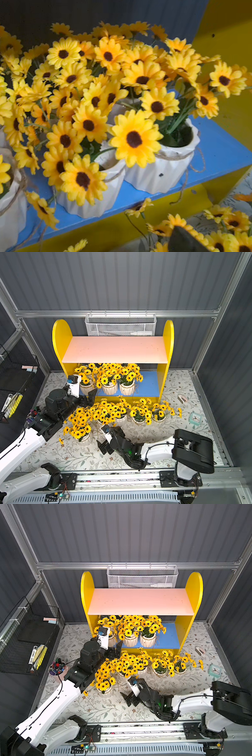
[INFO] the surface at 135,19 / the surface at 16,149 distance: 520 millimeters
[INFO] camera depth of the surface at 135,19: 603 millimeters
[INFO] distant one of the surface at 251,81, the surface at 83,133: The surface at 251,81
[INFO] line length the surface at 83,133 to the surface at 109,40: 109 millimeters
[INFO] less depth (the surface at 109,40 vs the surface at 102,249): The surface at 109,40
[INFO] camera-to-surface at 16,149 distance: 189 millimeters
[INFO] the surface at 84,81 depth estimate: 219 millimeters
